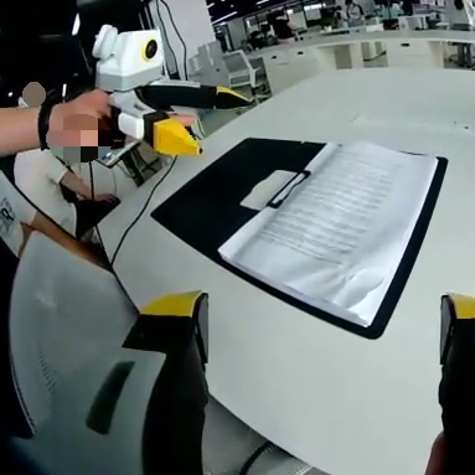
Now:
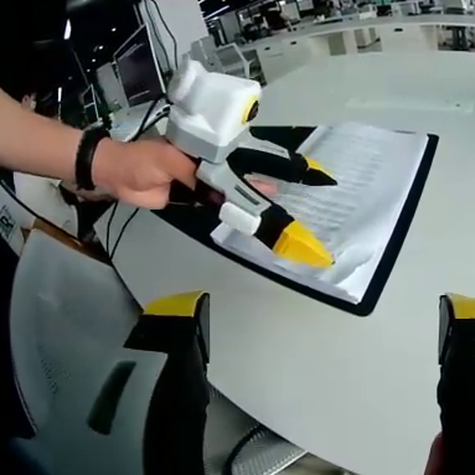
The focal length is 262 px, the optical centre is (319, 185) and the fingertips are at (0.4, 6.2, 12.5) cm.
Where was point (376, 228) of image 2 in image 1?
[386, 252]
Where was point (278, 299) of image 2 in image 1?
[287, 319]
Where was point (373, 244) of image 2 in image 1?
[384, 269]
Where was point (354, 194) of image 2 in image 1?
[364, 216]
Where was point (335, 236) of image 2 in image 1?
[346, 259]
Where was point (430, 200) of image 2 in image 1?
[440, 224]
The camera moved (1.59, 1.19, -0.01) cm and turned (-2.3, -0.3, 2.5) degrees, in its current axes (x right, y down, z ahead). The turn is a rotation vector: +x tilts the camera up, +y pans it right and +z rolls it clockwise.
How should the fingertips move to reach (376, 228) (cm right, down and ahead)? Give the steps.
In image 1: (386, 252)
Lens distortion: too large to triangulate
Depth ~ 27.1 cm
Right of the camera ~ 6.0 cm
Down from the camera ~ 4.6 cm
Offset = (right, down, depth) - fingertips = (6.0, 4.6, 27.1) - (0.4, 6.2, 12.5) = (5.6, -1.6, 14.6) cm
If I closed now, would that point be between the fingertips? no
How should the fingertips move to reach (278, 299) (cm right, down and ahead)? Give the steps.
In image 1: (287, 319)
Lens distortion: significant, but it mostly cancels in the depth
Without the rotation = (287, 319) rotated by (2.3, 0.3, -2.5) degrees = (295, 307)
Parallax in x = 295 - 278 = 17 px
Pixels from centre = 295 - 319 = -24 px
Depth = (focal length * move right - pixels from centre * move ahead) / parallax = (262 * 1.59 - (-24) * (-0.01)) / 17 = (416.58 - 0.24) / 17 = 416.34 / 17 = 24.5 cm
Right of the camera ~ -4.1 cm
Down from the camera ~ 11.5 cm
Offset = (right, down, depth) - fingertips = (-4.1, 11.5, 24.5) - (0.4, 6.2, 12.5) = (-4.5, 5.3, 12.0) cm
If I closed now, would that point be between the fingertips? no
